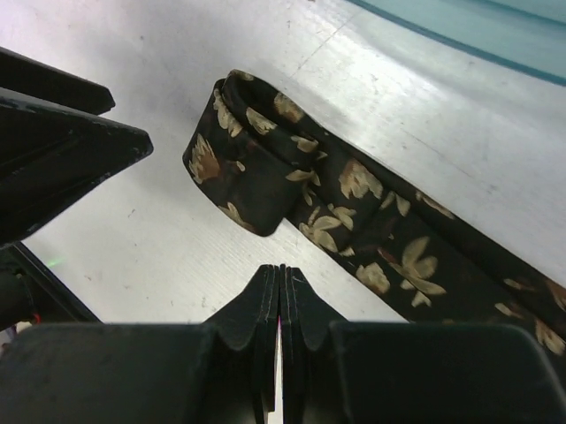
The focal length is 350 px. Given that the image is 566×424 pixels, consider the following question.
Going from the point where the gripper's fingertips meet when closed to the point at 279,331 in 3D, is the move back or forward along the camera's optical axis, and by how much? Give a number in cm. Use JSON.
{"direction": "back", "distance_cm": 6.1}

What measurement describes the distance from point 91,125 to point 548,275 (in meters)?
0.234

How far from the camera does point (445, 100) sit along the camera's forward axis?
17.9cm

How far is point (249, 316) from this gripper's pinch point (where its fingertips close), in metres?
0.066

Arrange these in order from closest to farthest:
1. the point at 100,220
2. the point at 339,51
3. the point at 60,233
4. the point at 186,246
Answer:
1. the point at 339,51
2. the point at 186,246
3. the point at 100,220
4. the point at 60,233

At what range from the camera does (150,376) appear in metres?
0.029

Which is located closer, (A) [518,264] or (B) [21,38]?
(A) [518,264]

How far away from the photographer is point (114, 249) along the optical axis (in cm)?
31.7

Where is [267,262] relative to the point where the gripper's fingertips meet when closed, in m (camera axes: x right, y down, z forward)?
(-0.007, 0.019, 0.102)

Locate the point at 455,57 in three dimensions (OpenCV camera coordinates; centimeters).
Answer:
(8.7, -7.7, 17.2)

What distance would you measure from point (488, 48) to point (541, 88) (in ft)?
0.102

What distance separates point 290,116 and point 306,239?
0.081 metres

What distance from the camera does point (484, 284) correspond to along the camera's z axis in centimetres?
18.3

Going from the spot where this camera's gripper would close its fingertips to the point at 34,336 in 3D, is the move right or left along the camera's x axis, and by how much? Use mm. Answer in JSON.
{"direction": "left", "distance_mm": 19}

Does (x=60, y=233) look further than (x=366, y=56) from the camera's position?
Yes

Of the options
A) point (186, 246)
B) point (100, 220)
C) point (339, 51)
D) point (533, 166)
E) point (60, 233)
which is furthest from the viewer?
point (60, 233)

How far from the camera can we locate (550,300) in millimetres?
176

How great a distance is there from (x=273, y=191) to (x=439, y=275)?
101 millimetres

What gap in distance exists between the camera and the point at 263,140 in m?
0.177

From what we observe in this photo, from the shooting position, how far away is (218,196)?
0.653ft

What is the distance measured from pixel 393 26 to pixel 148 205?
218mm

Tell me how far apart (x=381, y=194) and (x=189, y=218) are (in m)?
0.149

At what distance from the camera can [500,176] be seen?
177mm

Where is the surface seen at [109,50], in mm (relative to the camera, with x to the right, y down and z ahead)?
(-130, -121, 261)

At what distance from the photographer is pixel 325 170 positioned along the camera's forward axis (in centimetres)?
20.4

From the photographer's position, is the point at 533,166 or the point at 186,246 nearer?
the point at 533,166

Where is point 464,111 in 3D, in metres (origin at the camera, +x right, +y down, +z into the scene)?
(0.094, -0.051, 0.176)
